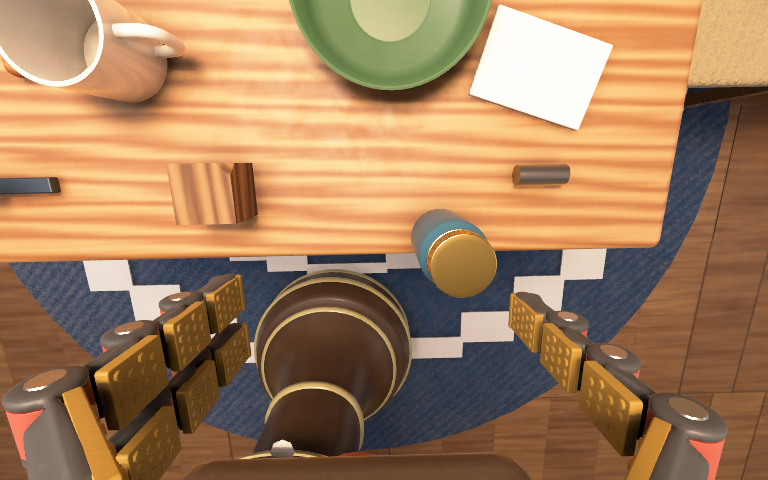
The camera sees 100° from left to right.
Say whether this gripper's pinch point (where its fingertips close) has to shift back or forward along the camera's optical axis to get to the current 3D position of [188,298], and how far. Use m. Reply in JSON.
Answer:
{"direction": "back", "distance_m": 0.037}

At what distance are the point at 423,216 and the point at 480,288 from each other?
0.120m

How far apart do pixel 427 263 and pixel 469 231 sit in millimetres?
46

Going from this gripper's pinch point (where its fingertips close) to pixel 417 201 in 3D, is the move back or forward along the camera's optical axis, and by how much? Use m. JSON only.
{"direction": "forward", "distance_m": 0.219}

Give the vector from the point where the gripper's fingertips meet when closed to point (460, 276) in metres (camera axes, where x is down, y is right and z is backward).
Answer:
(-0.005, 0.068, -0.112)

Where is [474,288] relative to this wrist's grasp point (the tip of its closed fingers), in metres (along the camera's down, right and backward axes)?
(0.005, 0.081, -0.115)

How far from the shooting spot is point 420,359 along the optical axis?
1259 mm

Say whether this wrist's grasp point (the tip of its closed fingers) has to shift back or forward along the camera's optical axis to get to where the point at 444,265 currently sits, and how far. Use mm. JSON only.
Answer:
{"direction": "forward", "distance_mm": 110}

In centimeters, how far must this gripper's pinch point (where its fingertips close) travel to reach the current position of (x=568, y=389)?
8.6

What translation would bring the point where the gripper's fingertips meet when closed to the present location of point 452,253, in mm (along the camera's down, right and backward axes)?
(-25, 61, -107)

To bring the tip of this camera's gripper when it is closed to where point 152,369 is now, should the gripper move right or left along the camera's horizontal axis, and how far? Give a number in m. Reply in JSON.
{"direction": "left", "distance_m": 0.068}

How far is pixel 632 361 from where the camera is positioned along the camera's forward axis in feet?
0.338

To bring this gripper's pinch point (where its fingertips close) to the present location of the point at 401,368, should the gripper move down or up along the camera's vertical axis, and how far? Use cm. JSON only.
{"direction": "down", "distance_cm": 37.9}

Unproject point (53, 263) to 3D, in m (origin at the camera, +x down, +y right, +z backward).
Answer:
(0.084, -1.177, -1.153)

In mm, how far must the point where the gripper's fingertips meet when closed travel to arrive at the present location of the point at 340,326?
837

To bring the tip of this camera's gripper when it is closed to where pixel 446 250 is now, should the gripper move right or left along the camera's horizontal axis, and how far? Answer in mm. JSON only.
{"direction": "right", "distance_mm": 55}

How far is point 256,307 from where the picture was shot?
47.29 inches

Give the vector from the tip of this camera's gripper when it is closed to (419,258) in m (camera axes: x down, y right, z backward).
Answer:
(-0.019, 0.037, -0.144)

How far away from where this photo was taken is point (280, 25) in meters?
0.340
